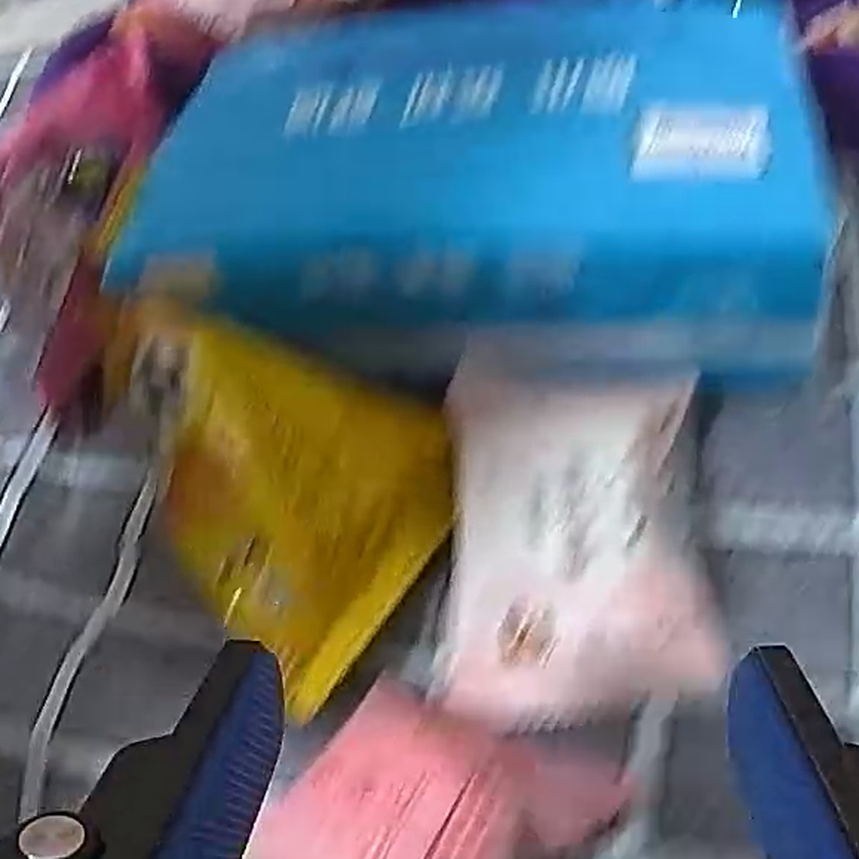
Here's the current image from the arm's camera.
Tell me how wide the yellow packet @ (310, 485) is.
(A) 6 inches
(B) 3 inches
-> (B) 3 inches
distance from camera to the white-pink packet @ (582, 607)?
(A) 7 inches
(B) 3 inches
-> (A) 7 inches
